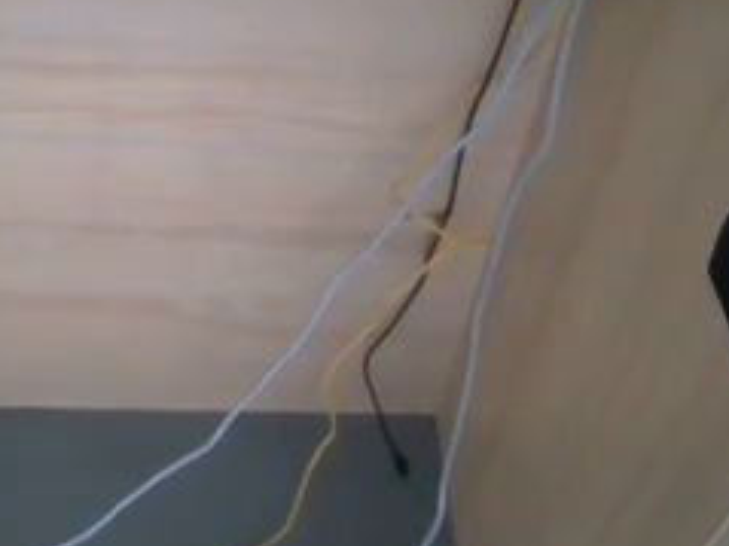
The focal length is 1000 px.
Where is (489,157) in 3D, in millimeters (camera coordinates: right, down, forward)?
(123, -110, 1038)

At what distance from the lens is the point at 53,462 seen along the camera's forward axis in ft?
4.03

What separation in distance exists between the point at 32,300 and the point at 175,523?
0.31 m

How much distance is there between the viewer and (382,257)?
1131 millimetres

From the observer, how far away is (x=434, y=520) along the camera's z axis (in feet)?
4.09

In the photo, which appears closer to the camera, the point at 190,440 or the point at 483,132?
the point at 483,132

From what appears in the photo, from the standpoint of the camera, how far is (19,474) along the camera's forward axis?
1.21 metres

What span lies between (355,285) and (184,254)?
192mm

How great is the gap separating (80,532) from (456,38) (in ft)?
2.27

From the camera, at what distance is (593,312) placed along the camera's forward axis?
2.840ft

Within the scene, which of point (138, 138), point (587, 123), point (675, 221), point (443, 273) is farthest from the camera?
point (443, 273)

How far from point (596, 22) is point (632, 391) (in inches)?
11.88

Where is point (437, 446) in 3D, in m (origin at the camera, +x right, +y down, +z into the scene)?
(0.092, 0.220, 1.309)

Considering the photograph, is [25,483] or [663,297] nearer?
[663,297]

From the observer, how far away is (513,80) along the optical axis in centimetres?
97.3

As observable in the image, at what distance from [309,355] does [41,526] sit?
0.37m

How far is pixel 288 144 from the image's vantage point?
39.78 inches

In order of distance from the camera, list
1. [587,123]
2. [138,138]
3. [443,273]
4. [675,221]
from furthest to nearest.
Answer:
[443,273], [138,138], [587,123], [675,221]

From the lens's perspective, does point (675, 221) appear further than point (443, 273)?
No

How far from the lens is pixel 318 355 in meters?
1.24

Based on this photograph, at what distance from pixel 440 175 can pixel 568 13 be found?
0.21m

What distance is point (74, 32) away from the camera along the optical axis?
0.90 meters

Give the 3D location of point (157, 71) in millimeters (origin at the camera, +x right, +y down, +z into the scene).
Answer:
(-187, -180, 936)
